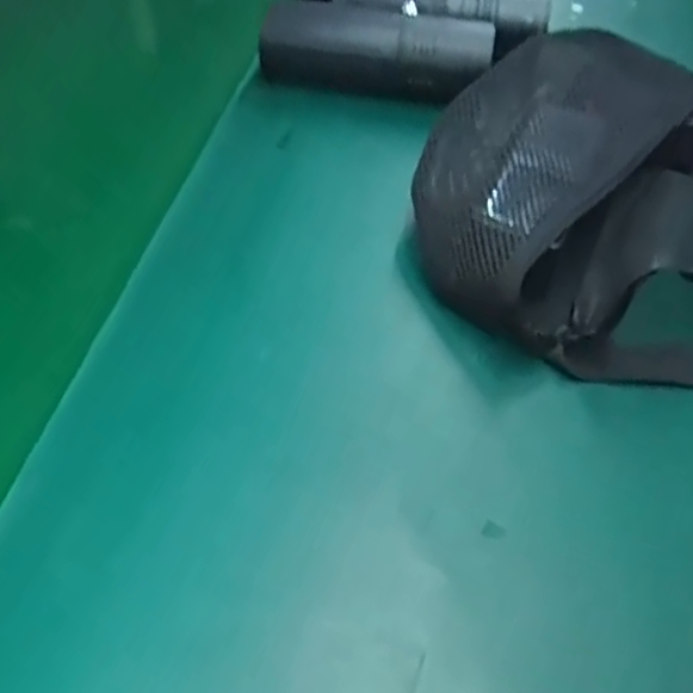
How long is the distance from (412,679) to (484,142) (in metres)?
0.303

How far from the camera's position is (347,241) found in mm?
515

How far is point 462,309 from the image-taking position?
1.488ft

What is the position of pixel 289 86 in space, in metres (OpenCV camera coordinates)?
(-0.042, -0.191, 0.590)

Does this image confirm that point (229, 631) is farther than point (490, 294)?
No

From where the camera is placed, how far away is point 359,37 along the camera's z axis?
57.9 cm

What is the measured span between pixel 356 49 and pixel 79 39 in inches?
13.48

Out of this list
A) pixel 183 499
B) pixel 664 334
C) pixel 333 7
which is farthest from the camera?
pixel 333 7

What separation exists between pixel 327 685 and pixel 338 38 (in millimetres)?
440

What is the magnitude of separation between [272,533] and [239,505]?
0.83 inches

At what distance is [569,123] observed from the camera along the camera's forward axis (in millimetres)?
497

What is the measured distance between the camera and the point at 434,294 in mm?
463

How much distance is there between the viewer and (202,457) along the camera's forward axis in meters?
0.397

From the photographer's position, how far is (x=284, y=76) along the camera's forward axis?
58.8 centimetres

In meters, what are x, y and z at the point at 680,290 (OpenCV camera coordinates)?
(0.171, -0.029, 0.416)

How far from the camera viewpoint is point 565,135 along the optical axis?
0.492 meters

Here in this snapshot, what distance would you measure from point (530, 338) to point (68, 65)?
57.0 cm

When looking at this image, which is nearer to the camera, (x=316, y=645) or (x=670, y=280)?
(x=316, y=645)

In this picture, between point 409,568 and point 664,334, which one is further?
point 664,334

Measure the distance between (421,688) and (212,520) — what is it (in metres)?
0.117

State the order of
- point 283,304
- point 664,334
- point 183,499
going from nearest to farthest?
1. point 183,499
2. point 664,334
3. point 283,304

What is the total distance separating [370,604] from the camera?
356 millimetres

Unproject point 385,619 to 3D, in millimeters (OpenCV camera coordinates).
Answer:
(17, 117, 351)
